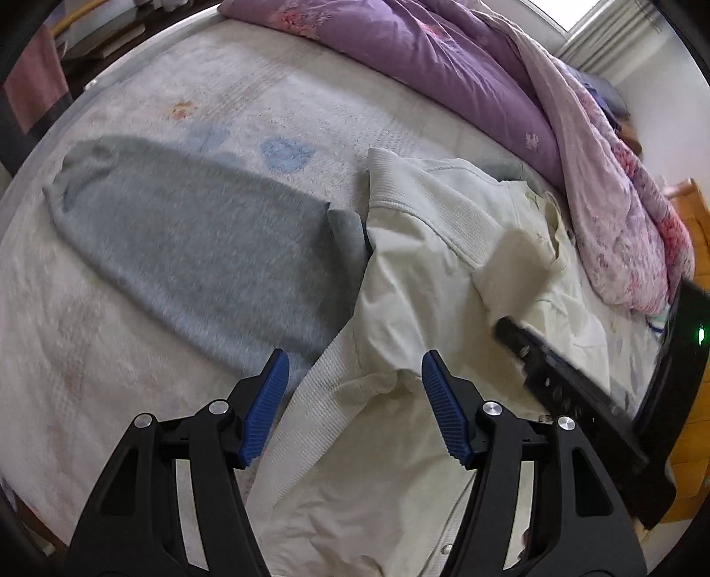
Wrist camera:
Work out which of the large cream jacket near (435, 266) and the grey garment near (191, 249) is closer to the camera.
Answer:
The grey garment
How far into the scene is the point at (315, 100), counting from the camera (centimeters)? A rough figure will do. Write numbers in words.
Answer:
Twenty-eight centimetres
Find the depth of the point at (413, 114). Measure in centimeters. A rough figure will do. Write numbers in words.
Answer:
Thirty-three centimetres
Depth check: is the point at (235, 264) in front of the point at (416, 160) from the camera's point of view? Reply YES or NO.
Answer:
YES
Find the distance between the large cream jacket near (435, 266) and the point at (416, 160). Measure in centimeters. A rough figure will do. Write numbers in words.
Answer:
Fifteen centimetres
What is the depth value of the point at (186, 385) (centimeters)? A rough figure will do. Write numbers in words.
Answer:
Seventeen centimetres
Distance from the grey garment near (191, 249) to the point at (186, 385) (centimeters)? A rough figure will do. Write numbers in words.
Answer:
Eleven centimetres
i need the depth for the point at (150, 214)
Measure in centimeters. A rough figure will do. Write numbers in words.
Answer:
Eighteen centimetres
